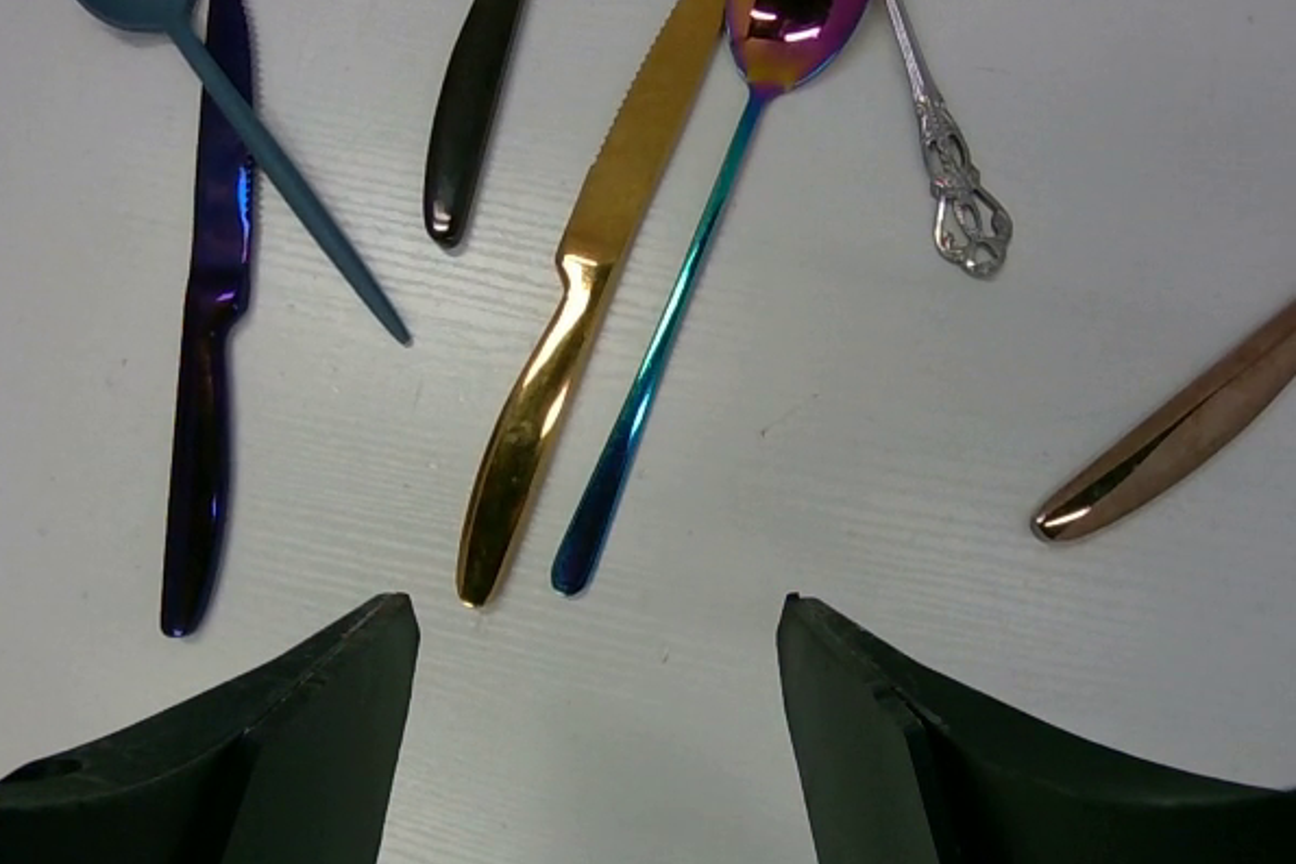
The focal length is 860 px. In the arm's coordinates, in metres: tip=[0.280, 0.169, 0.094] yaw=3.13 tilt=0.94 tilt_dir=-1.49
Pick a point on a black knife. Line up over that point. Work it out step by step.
Black knife: at (471, 94)
Spot straight below the gripper: (642, 594)
Error right in the picture ~ -0.048 m
Error up in the picture ~ 0.147 m
Picture right, in the arm's axes = (cos(yaw), sin(yaw)) = (cos(3.13), sin(3.13)) = (-1.000, 0.012)
Picture up, in the arm's axes = (-sin(yaw), cos(yaw)) = (-0.012, -1.000)
Move = error right * picture right + error up * picture up = -0.048 * (-1.000, 0.012) + 0.147 * (-0.012, -1.000) = (0.046, -0.148) m
New position = tip + move = (0.280, 0.169) + (0.046, -0.148) = (0.326, 0.021) m
Length of the move = sqrt(0.046**2 + (-0.148)**2) = 0.155 m
Already lined up (within 0.02 m)? 0.155 >= 0.02, so no
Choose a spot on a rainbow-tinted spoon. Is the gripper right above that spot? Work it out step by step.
Rainbow-tinted spoon: at (789, 25)
Spot straight below the gripper: (642, 594)
Error right in the picture ~ 0.044 m
Error up in the picture ~ 0.156 m
Picture right, in the arm's axes = (cos(yaw), sin(yaw)) = (cos(3.13), sin(3.13)) = (-1.000, 0.012)
Picture up, in the arm's axes = (-sin(yaw), cos(yaw)) = (-0.012, -1.000)
Move = error right * picture right + error up * picture up = 0.044 * (-1.000, 0.012) + 0.156 * (-0.012, -1.000) = (-0.046, -0.155) m
New position = tip + move = (0.280, 0.169) + (-0.046, -0.155) = (0.234, 0.014) m
Length of the move = sqrt((-0.046)**2 + (-0.155)**2) = 0.162 m
Lined up (within 0.02 m)? 0.162 >= 0.02, so no
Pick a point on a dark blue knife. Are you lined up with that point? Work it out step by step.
Dark blue knife: at (223, 205)
Spot straight below the gripper: (642, 594)
Error right in the picture ~ -0.127 m
Error up in the picture ~ 0.120 m
Picture right, in the arm's axes = (cos(yaw), sin(yaw)) = (cos(3.13), sin(3.13)) = (-1.000, 0.012)
Picture up, in the arm's axes = (-sin(yaw), cos(yaw)) = (-0.012, -1.000)
Move = error right * picture right + error up * picture up = -0.127 * (-1.000, 0.012) + 0.120 * (-0.012, -1.000) = (0.126, -0.122) m
New position = tip + move = (0.280, 0.169) + (0.126, -0.122) = (0.406, 0.047) m
Length of the move = sqrt(0.126**2 + (-0.122)**2) = 0.175 m
Lined up (within 0.02 m)? 0.175 >= 0.02, so no
